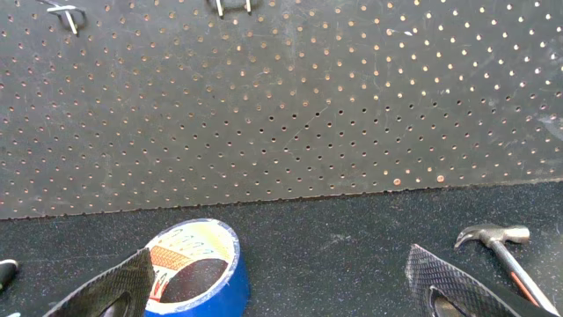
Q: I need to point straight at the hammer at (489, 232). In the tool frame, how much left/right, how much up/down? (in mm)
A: You'd move 191 millimetres right and 109 millimetres down.
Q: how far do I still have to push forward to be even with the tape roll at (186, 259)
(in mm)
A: 127 millimetres forward.
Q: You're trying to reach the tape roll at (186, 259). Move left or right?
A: Pretty sure it's left.
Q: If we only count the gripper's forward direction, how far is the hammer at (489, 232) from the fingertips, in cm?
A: Approx. 13.1 centimetres.
